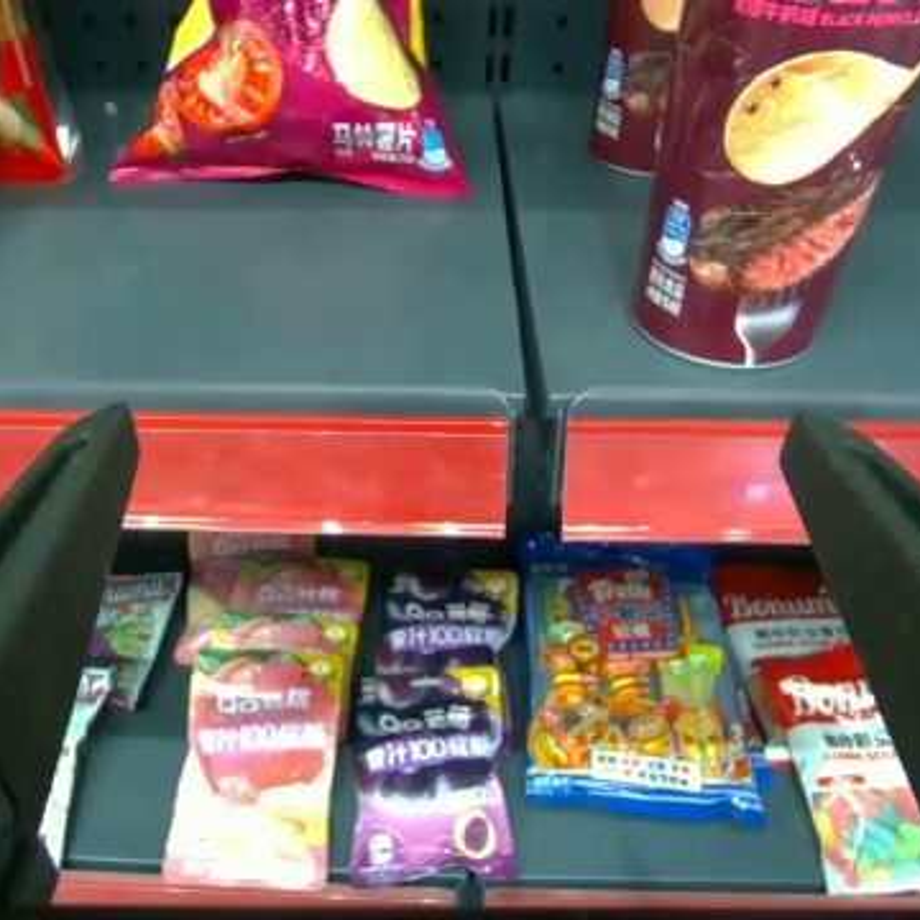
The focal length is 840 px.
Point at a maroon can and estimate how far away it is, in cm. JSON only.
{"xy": [798, 67], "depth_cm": 22.4}
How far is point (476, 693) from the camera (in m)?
0.630
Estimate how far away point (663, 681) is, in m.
0.622
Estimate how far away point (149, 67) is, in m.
0.457
